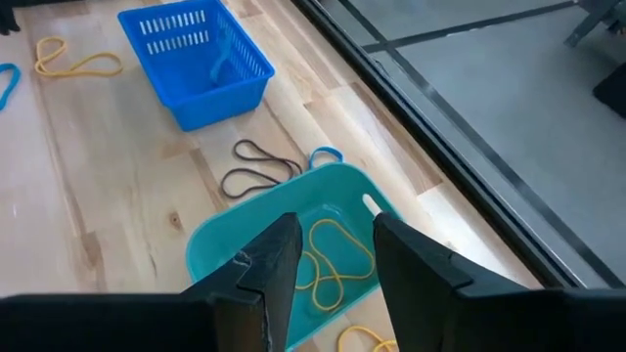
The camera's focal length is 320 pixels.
[INFO] fingertips → the teal basket near (x=325, y=194): 18.2 centimetres
[INFO] forward distance from the gripper tips along the tool axis to the blue basket near (x=209, y=71): 30.8 centimetres
[INFO] lateral correction for the blue basket near (x=209, y=71): Left
[INFO] Own-frame vertical gripper shift toward the blue basket near (x=209, y=71): Up
